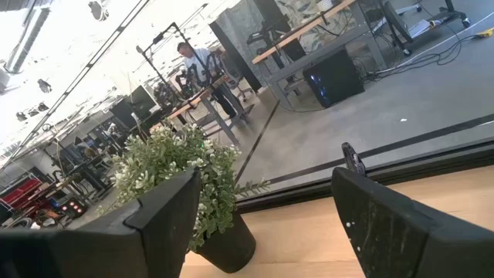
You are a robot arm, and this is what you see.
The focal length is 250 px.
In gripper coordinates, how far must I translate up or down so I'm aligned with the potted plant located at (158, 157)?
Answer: Down by 6.7 centimeters
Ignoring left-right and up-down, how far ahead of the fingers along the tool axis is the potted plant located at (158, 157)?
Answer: 16.2 centimeters
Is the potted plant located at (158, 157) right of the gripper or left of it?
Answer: Left
